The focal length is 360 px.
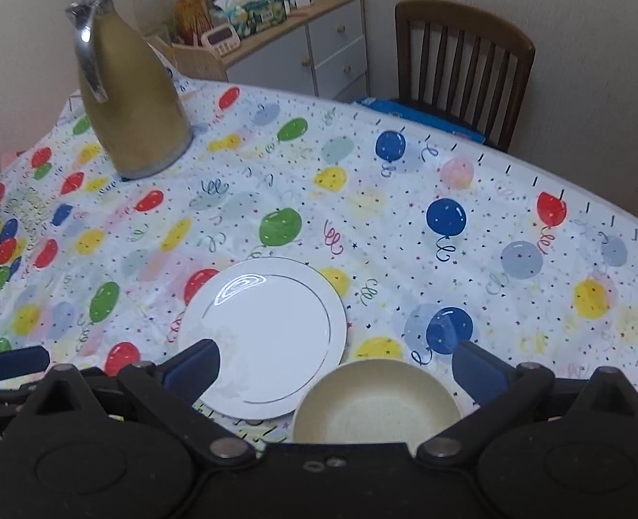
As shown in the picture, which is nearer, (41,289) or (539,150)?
(41,289)

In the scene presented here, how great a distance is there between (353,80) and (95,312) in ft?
3.331

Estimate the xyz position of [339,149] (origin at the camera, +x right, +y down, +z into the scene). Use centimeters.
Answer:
(2.6, -14.1, 45.0)

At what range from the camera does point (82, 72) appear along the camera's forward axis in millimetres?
351

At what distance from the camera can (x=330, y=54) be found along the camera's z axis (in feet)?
2.990

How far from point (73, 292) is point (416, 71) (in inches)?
43.22

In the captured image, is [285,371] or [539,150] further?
[539,150]

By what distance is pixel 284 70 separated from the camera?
0.790 meters

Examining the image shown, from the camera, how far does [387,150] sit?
435mm

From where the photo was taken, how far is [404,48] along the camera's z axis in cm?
96.6

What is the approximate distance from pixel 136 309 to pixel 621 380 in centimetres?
38.9

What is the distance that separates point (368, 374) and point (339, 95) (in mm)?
981

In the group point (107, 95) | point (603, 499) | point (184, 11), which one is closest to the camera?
point (603, 499)

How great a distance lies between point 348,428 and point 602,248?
33.2 cm

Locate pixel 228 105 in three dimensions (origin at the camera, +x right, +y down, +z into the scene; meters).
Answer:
(-0.150, -0.251, 0.545)

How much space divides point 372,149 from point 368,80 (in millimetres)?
851

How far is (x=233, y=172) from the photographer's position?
455 mm

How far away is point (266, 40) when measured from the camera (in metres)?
0.701

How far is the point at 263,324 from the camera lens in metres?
0.326

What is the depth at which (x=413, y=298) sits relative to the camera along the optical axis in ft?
1.055

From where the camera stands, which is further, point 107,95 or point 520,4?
point 520,4

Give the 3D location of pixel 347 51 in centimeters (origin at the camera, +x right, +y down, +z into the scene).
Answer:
(7.9, -62.9, 96.9)

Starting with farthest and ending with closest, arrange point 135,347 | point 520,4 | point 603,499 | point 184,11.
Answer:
1. point 520,4
2. point 184,11
3. point 135,347
4. point 603,499
